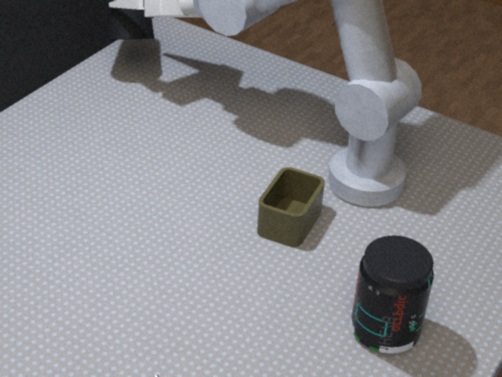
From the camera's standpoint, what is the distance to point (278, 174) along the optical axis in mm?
1259

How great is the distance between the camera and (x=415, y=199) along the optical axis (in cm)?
131.6

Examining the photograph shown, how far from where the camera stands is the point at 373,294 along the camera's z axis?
1.03 meters

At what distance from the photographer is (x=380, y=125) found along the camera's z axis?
47.48 inches

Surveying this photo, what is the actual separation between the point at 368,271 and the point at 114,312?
31.8cm

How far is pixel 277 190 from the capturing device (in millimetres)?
1265

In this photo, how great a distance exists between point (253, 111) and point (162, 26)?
0.32 metres

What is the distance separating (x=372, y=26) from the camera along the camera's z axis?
3.847 ft

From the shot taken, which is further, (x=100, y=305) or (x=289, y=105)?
(x=289, y=105)

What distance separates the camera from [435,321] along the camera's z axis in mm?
1128

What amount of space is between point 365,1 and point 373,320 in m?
0.41

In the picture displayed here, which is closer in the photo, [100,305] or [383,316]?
[383,316]

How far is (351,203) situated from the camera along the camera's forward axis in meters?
1.30

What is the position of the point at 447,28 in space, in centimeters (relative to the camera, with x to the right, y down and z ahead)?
(72.0, -58.5, 332.7)

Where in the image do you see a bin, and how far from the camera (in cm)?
(292, 199), 129.8 cm

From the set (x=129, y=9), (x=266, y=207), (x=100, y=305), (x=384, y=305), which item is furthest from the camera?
(x=129, y=9)

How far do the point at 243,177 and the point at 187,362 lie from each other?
36.1 centimetres

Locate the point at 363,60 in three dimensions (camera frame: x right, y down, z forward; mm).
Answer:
(148, -167, 1191)
